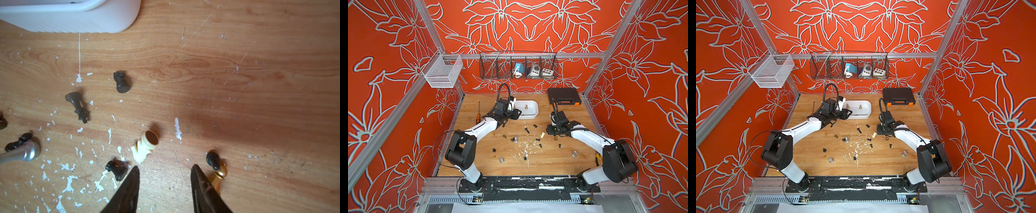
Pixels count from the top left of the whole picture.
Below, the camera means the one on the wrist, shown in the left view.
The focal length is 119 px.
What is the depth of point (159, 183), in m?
0.165
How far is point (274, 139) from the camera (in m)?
0.142
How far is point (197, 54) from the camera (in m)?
0.161
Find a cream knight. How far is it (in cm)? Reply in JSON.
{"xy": [145, 146], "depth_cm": 14.8}
